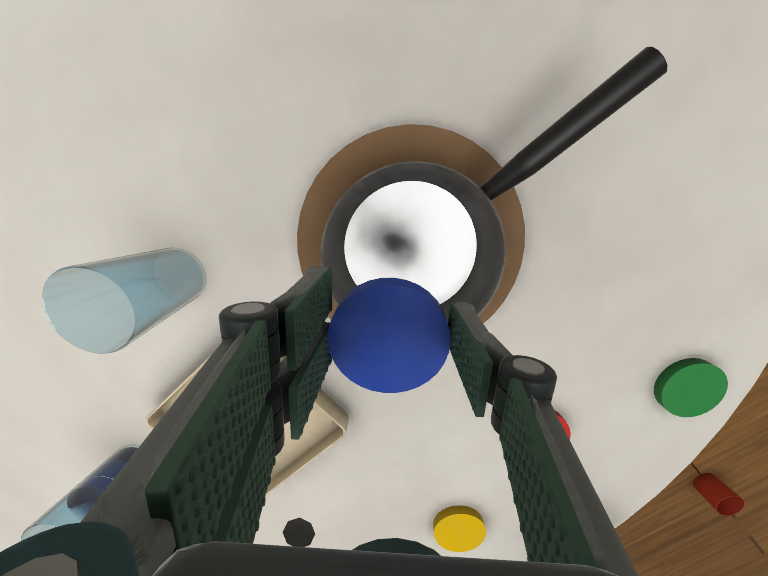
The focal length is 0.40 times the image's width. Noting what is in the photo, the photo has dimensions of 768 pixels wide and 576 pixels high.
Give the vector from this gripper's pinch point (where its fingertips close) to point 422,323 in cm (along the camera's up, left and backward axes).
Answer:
(0.6, -1.9, -0.8)

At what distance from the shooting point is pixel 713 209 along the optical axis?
321 millimetres

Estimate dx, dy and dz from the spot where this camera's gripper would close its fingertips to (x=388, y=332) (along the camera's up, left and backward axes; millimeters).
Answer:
(0, 0, -11)

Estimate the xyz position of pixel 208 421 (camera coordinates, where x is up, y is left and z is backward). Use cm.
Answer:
(-2.7, 3.5, -6.6)

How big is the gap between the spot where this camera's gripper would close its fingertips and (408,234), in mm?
170

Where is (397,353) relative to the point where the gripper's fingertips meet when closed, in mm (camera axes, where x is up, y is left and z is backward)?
(-12, -5, -15)

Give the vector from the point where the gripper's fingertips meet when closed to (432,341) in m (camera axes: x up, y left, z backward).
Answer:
(-0.005, -0.025, -0.011)

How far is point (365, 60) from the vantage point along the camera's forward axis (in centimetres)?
29.1

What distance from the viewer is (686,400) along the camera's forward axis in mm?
371

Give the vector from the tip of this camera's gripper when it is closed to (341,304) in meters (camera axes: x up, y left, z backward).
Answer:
(0.016, 0.026, -0.006)

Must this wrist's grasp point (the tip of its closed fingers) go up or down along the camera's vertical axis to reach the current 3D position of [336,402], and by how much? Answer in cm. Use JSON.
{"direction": "down", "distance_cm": 11.4}

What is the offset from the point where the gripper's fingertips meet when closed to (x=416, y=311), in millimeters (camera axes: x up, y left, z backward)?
(13, -15, -5)

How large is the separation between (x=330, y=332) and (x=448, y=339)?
67 millimetres

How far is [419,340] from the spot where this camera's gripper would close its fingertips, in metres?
0.021

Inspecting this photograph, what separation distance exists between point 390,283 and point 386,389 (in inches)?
2.65

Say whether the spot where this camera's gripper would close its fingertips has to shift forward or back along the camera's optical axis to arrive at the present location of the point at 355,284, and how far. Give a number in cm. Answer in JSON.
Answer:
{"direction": "forward", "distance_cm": 16.5}

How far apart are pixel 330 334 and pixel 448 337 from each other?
67mm

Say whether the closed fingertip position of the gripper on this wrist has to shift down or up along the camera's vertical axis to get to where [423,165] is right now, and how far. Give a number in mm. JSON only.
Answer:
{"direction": "up", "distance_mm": 123}

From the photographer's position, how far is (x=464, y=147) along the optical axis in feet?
0.994

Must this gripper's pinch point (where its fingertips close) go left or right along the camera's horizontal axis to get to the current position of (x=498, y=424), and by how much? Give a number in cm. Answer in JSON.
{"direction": "right", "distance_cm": 4.1}
